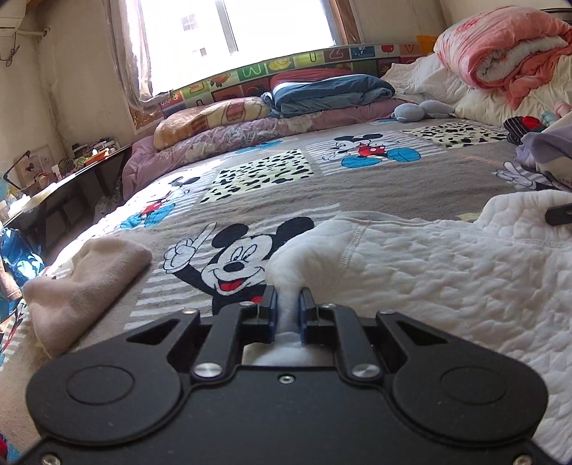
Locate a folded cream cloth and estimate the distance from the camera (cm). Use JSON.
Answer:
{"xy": [86, 275], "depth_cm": 34.7}

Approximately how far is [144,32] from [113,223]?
4.579 ft

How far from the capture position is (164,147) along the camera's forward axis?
120.0 cm

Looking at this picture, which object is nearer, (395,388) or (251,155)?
(395,388)

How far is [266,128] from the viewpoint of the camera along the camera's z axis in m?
1.096

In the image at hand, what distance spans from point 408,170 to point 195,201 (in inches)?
19.34

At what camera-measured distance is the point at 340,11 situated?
1231 millimetres

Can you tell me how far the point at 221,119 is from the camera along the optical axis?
3.830 feet

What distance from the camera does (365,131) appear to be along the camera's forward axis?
0.873 metres

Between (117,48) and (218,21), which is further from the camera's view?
(218,21)

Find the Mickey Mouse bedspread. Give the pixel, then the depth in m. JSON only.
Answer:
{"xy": [393, 179], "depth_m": 0.451}

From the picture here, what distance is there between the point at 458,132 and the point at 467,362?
84.5 centimetres

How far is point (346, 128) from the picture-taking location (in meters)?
0.977

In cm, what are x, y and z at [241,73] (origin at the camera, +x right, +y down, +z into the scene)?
(-27.0, -92.6, 136.4)

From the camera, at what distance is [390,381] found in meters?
0.056

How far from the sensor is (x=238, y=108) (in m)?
1.165

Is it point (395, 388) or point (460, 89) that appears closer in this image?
point (395, 388)

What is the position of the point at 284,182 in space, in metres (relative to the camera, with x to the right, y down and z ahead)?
(-0.006, -0.107, 0.583)

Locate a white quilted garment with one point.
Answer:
(447, 265)

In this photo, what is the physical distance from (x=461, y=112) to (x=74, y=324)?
1258 mm
